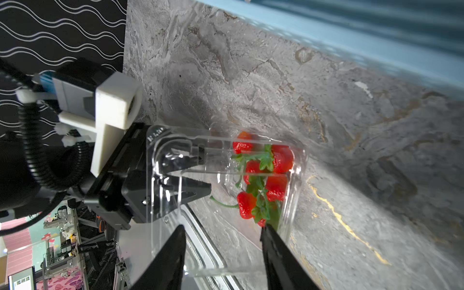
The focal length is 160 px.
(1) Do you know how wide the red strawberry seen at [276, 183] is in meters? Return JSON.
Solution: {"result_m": 0.018}
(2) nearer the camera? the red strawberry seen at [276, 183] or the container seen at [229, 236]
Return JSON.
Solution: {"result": "red strawberry"}
